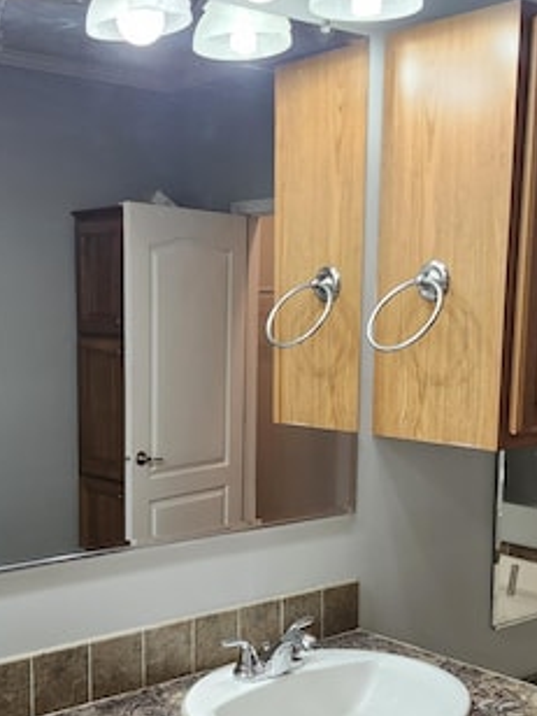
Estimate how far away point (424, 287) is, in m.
1.830
